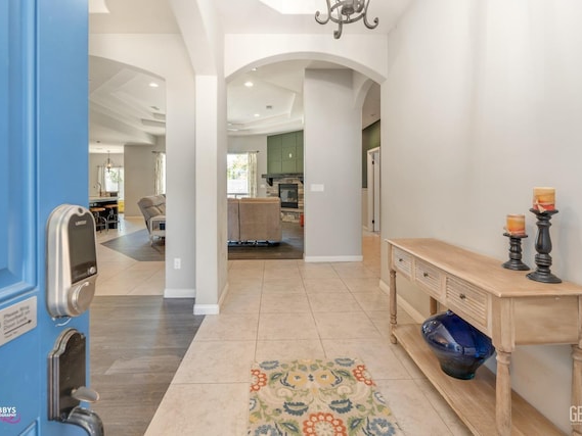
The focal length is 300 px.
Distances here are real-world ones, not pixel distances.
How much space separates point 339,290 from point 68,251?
3256 mm

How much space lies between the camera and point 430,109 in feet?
7.97

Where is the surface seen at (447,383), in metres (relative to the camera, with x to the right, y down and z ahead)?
(0.83, 0.89, 1.63)

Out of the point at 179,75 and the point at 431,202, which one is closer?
the point at 431,202

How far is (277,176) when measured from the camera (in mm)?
10092

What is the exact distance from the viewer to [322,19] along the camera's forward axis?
287cm

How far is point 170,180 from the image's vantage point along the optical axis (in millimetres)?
3150

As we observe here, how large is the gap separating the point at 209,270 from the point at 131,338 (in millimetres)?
819

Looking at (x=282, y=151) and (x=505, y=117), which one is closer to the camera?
(x=505, y=117)

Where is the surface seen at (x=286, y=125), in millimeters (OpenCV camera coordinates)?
(-140, -2891, 9352)

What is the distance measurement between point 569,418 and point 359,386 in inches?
36.3

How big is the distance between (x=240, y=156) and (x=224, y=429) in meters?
10.2

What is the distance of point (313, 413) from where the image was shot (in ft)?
5.18

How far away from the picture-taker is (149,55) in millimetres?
3063

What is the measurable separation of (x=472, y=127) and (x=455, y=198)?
0.48 metres

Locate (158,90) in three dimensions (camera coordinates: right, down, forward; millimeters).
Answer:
(-2797, -2681, 6231)

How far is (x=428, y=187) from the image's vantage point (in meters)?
2.51

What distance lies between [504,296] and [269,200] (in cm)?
506

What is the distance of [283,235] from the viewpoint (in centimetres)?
737

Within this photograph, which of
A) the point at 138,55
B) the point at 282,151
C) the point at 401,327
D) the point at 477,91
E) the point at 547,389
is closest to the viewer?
the point at 547,389

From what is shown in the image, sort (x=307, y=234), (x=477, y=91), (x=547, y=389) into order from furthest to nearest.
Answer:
(x=307, y=234), (x=477, y=91), (x=547, y=389)

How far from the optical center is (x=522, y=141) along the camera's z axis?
5.13ft

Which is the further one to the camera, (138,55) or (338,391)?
(138,55)
